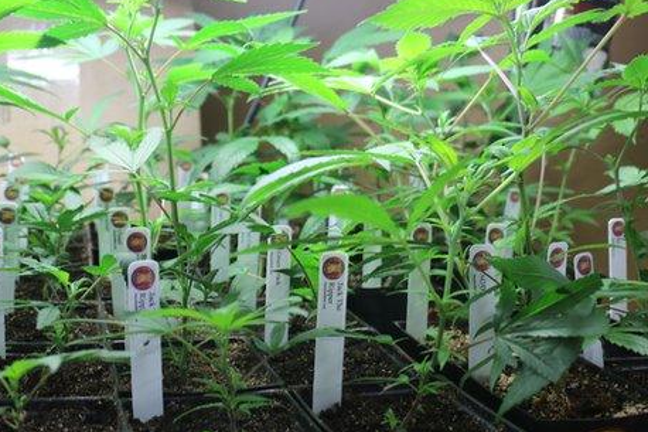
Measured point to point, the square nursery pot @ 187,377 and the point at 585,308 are 22.6 centimeters apart.
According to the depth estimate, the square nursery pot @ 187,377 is 70.3 centimeters from the camera.
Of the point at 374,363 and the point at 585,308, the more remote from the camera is the point at 374,363.
